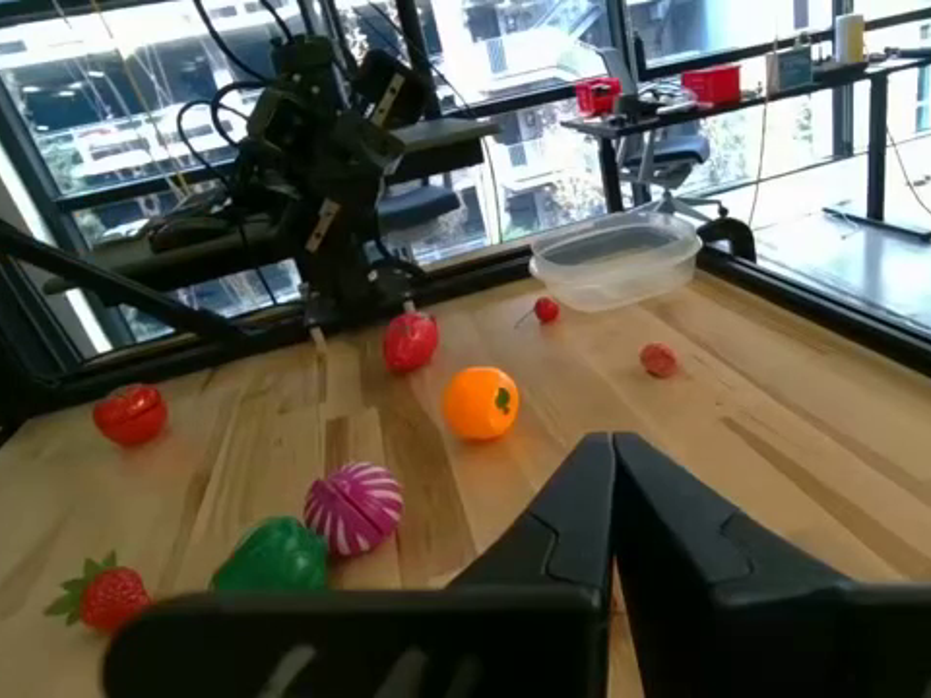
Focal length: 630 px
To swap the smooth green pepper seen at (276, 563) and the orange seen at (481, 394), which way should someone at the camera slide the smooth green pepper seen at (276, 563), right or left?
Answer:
right
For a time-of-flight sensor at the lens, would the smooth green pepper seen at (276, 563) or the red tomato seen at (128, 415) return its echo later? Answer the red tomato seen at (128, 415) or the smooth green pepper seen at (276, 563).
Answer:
the red tomato
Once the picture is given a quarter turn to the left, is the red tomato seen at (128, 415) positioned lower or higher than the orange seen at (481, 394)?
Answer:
lower
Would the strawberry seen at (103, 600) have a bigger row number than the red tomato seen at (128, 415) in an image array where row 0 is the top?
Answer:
yes
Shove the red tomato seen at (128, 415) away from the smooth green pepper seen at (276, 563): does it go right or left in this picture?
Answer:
left
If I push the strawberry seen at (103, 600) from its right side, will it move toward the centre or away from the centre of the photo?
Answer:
away from the centre
